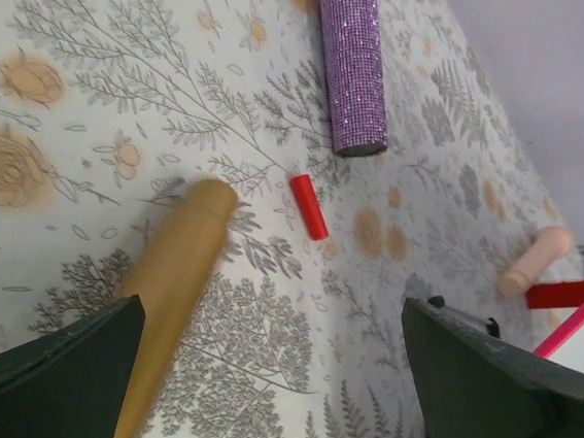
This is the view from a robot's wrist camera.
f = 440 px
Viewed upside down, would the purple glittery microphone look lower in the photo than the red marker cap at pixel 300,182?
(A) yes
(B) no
A

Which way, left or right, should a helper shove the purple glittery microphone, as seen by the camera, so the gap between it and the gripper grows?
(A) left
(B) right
B

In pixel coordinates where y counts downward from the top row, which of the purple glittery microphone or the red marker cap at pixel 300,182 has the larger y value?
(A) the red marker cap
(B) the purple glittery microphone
A

